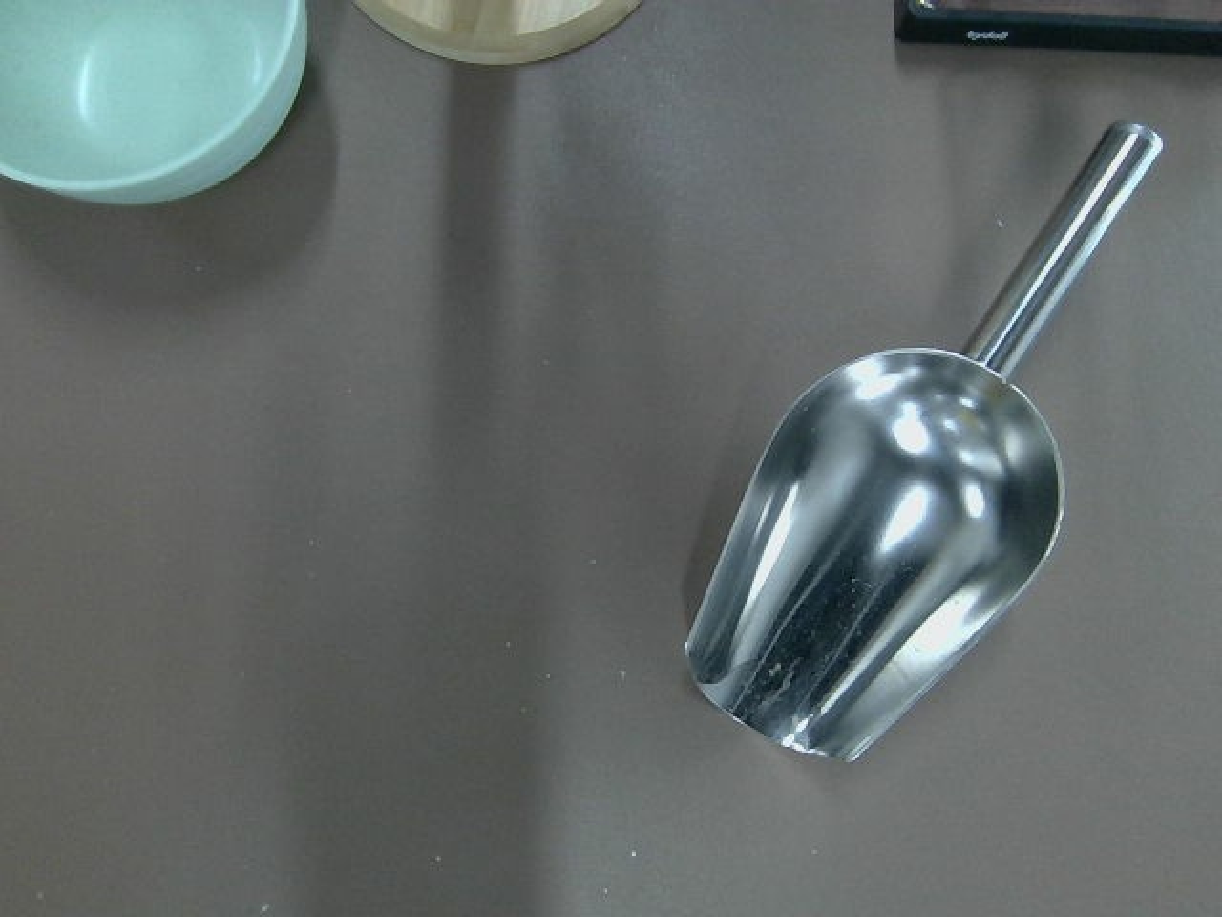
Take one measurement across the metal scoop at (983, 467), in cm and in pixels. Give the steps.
Actual size ≈ 8.4 cm
Endpoints: (871, 355), (1055, 539)
Size in pixels = sqrt((1055 - 871)^2 + (539 - 355)^2) = 260 px
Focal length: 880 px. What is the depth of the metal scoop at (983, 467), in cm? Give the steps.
Depth = focal length * actual size / size in pixels = 880 * 8.4 / 260 = 28.4 cm
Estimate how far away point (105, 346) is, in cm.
33.8
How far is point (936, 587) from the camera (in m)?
0.299
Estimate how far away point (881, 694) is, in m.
0.299
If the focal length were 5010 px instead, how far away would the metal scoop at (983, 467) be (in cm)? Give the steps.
Depth = focal length * actual size / size in pixels = 5010 * 8.4 / 260 = 161.9 cm
